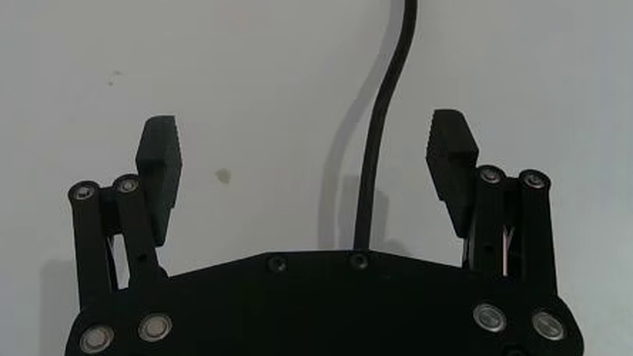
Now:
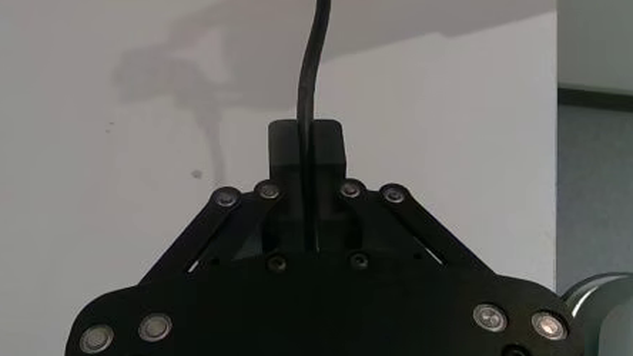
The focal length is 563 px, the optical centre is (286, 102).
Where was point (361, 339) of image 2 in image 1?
on the gripper
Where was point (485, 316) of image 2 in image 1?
on the gripper
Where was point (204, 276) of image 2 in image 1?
on the gripper
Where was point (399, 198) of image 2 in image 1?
on the gripper
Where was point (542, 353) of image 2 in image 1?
on the gripper
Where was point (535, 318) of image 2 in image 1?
on the gripper
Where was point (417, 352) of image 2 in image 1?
on the gripper
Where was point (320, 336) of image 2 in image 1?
on the gripper
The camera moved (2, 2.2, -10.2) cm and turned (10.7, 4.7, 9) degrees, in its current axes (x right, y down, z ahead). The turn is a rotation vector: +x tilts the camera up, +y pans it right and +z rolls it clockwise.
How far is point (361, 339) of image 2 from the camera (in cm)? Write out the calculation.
In image 1: it moves with the camera, so can't triangulate
Depth: about 9.3 cm
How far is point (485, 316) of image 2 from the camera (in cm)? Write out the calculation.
In image 1: it moves with the camera, so can't triangulate
Depth: about 9.7 cm
